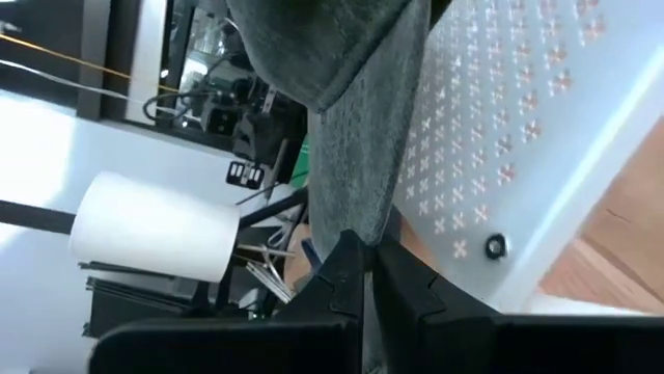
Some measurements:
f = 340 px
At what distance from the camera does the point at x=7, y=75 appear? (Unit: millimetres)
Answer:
2933
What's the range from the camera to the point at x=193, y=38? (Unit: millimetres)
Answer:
3166
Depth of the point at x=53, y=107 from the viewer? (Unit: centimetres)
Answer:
310.7
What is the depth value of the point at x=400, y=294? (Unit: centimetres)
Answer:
6.7
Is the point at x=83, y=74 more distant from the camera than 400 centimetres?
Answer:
No.
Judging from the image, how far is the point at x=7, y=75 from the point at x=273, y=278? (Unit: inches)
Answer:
145.2
